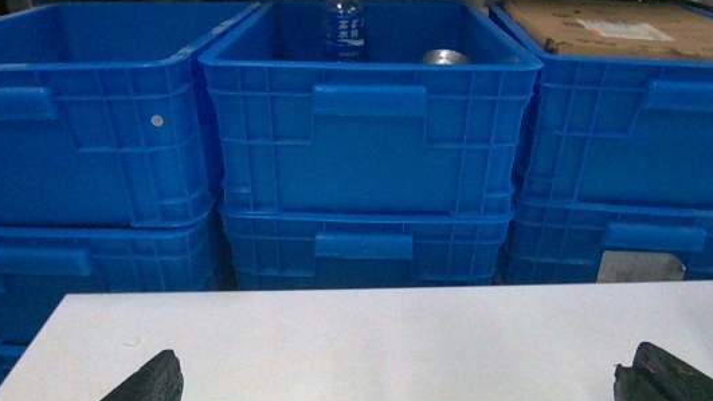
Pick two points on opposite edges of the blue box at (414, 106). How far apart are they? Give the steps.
Actual span: about 28.7 cm
Endpoints: (216, 104), (523, 108)
Apparent span = sqrt((523 - 216)^2 + (108 - 104)^2) = 307 px
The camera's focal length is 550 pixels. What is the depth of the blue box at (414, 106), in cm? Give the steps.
Depth = focal length * actual span / apparent span = 550 * 28.7 / 307 = 51.4 cm
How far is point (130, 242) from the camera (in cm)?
52.9
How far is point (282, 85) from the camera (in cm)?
49.3
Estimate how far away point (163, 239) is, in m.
0.529
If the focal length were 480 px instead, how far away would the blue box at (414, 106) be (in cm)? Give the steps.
Depth = focal length * actual span / apparent span = 480 * 28.7 / 307 = 44.9 cm
